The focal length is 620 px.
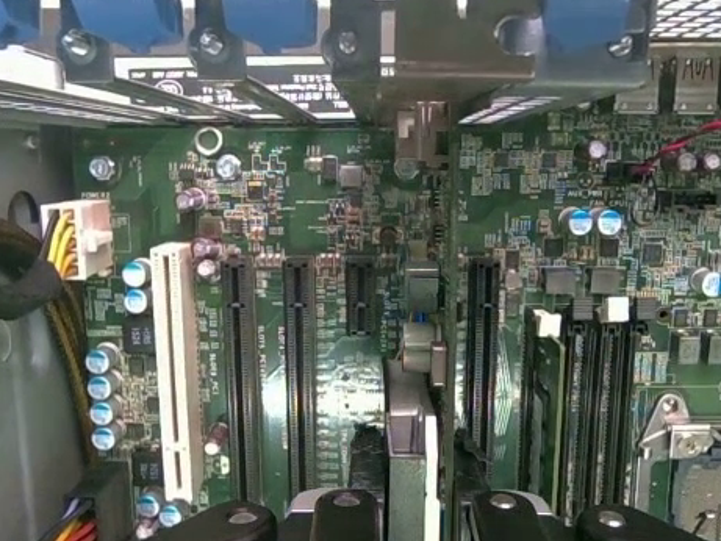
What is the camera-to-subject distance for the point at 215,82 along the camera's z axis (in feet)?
0.333

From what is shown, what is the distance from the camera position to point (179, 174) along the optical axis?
0.665 feet

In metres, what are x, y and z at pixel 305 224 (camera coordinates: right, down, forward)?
(-0.018, -0.015, 0.205)

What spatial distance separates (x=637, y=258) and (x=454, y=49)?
0.141 meters

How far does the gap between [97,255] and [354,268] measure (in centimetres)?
8.1

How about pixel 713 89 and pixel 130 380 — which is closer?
pixel 713 89

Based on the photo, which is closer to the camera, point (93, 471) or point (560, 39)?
point (560, 39)

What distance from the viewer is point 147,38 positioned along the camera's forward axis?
0.277 ft

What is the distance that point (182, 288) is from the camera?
19.9 cm

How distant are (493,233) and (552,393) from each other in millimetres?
55

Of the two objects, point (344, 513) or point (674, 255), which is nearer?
point (344, 513)

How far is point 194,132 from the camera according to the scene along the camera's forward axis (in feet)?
0.659

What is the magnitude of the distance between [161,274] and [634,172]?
14.9 cm

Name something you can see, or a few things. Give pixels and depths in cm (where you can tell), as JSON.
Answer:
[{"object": "motherboard", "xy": [277, 191], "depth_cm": 20.4}, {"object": "gpu", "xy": [412, 418]}]

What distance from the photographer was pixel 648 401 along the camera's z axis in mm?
211

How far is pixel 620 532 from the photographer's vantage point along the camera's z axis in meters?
0.094

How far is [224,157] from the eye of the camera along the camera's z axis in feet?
0.659

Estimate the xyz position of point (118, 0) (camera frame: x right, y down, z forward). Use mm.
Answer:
(-31, -34, 79)
